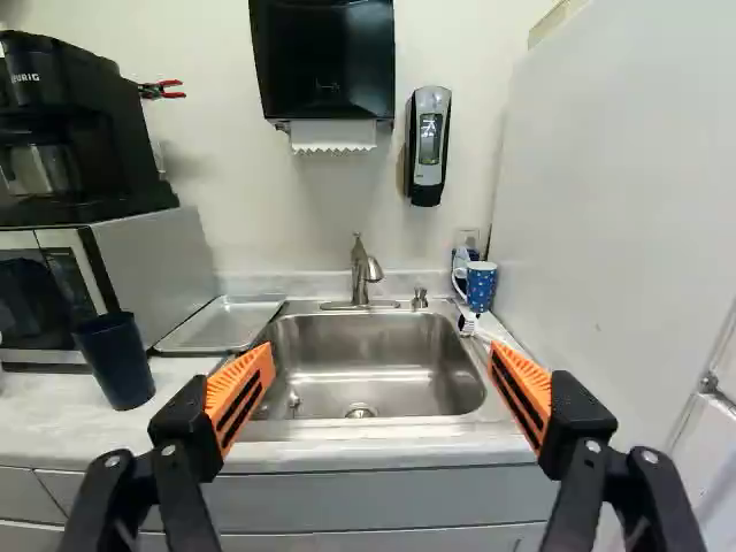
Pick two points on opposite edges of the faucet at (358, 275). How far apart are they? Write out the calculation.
Physical size ≈ 23.7 cm
Opposite edges: (356, 232), (360, 308)
Apparent size = sqrt((360 - 356)^2 + (308 - 232)^2) = 76 px
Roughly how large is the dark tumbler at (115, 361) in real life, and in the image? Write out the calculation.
Physical size ≈ 17.9 cm
Opposite edges: (100, 317), (131, 408)
Apparent size = sqrt((131 - 100)^2 + (408 - 317)^2) = 96 px
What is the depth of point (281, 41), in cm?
54.5
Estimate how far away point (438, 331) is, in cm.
83.5
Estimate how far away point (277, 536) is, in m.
0.476
